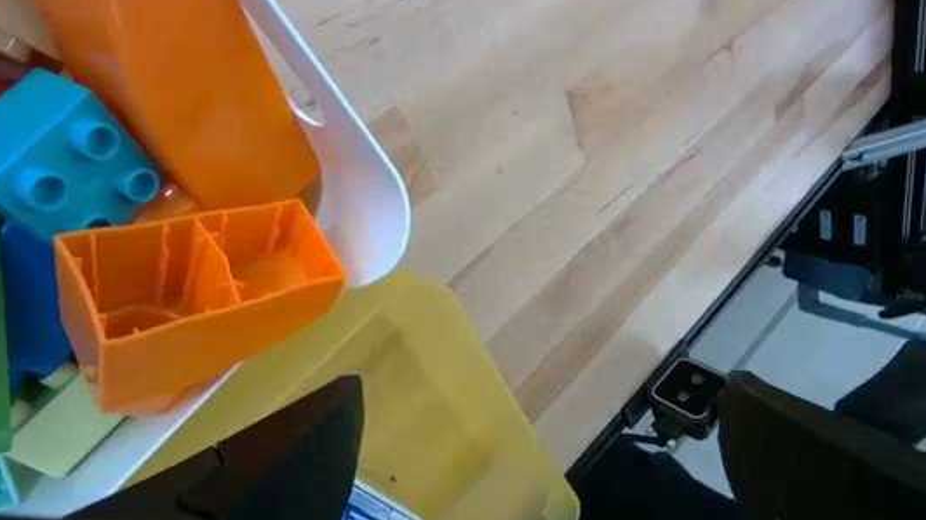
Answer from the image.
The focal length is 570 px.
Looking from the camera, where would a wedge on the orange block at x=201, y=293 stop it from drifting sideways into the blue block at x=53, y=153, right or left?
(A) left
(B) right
A
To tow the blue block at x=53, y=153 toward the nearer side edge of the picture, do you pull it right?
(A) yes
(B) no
B
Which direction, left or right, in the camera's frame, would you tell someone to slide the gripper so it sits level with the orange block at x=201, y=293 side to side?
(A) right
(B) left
B
